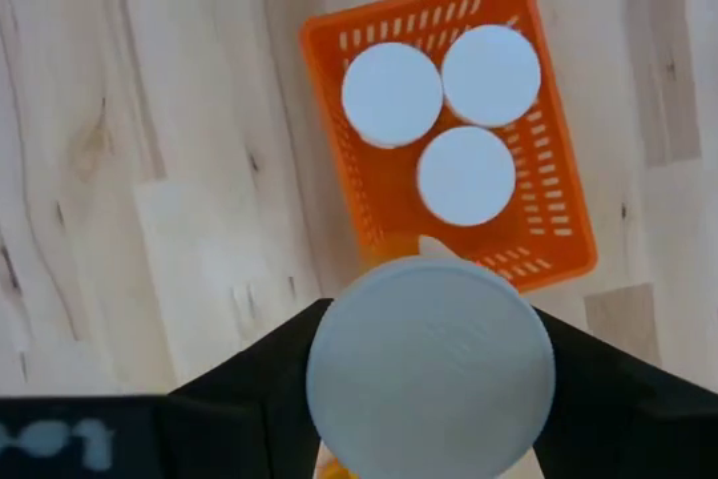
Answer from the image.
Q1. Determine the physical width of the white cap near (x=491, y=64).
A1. roughly 0.045 m

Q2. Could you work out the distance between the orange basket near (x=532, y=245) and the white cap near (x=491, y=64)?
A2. roughly 0.110 m

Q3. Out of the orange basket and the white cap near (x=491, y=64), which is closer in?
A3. the white cap

